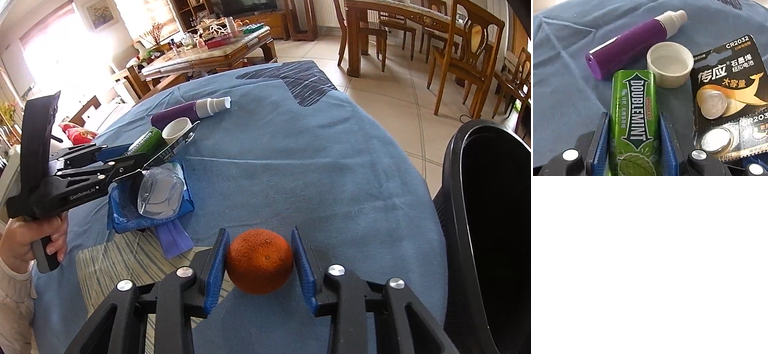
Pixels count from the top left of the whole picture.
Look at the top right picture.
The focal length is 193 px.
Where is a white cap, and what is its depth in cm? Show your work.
Pixel: (670, 65)
Endpoints: (670, 41), (670, 88)
Apparent span = 88 - 41 = 47 px
True span ≈ 3.7 cm
Distance = focal length × true span / apparent span = 193 × 3.7 / 47 = 15.2 cm
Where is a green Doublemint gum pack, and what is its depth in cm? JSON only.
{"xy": [632, 96], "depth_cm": 11.8}
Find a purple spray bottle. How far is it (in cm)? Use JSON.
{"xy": [631, 49], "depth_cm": 15.1}
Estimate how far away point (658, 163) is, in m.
0.10
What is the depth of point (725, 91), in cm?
11.6
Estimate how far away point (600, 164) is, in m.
0.08
